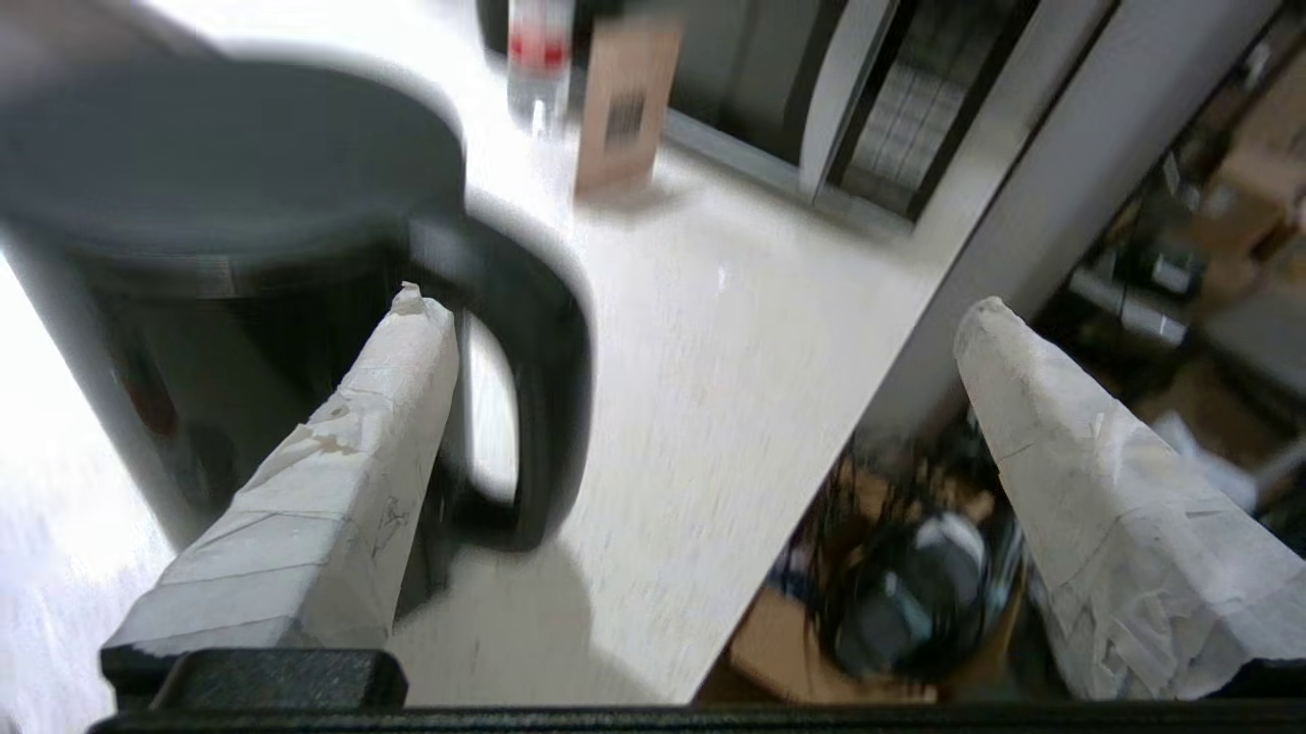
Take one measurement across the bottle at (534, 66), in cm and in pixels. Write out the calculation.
True span ≈ 5.6 cm
Edge pixels: (508, 65), (569, 69)
Span in the image = √((569 − 508)² + (69 − 65)²) = 61 px
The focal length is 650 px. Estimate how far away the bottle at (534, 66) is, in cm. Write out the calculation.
Distance = focal length × true span / span in the image = 650 × 5.6 / 61 = 59.7 cm
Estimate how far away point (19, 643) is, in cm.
26.6
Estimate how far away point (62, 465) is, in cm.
31.9
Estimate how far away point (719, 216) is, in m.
0.631
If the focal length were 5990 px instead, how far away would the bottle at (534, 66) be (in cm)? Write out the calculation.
Distance = focal length × true span / span in the image = 5990 × 5.6 / 61 = 549.9 cm
